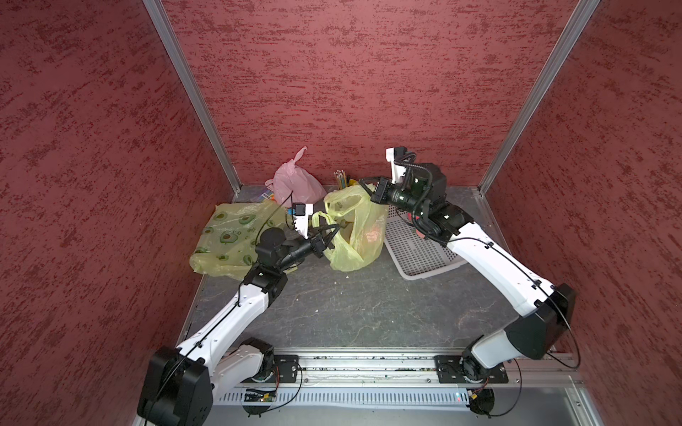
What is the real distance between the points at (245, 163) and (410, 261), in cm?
83.6
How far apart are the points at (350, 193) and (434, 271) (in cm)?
41.1
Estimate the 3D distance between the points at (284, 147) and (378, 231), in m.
0.589
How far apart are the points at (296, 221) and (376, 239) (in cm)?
26.0
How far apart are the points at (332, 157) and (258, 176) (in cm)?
37.7
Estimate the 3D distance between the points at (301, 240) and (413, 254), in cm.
50.8
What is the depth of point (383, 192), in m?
0.605
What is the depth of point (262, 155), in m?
1.126
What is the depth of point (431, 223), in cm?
54.4
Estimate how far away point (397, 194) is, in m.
0.609
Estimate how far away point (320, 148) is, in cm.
109.1
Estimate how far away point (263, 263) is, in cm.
60.2
